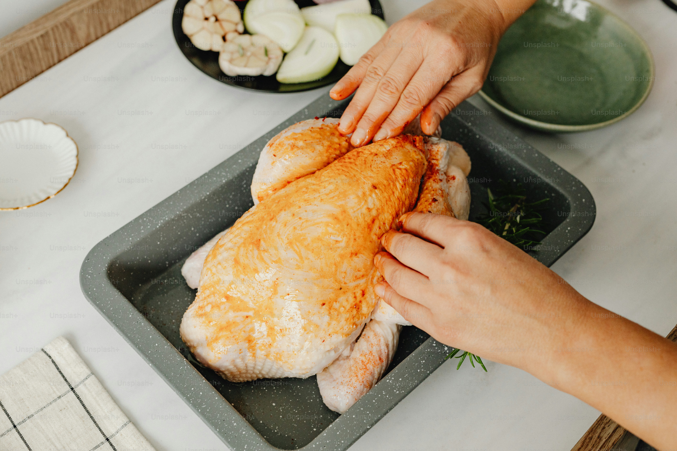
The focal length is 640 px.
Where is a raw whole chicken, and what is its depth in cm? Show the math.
Position in the image: (316, 258)
Opposite edges: (229, 380), (407, 134)
Span in the image = sqrt((407 - 229)^2 + (380 - 134)^2) = 304 px
Actual span: about 21.7 cm
Distance = focal length * actual span / span in the image = 640 * 21.7 / 304 = 45.7 cm
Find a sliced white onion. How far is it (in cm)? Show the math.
Position in the image: (310, 57)
Opposite edges: (281, 82), (333, 36)
Span in the image = sqrt((333 - 281)^2 + (82 - 36)^2) = 69 px
Actual span: about 6.6 cm
Distance = focal length * actual span / span in the image = 640 * 6.6 / 69 = 61.2 cm
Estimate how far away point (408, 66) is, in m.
0.50
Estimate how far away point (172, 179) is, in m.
0.58
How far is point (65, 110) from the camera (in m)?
0.60
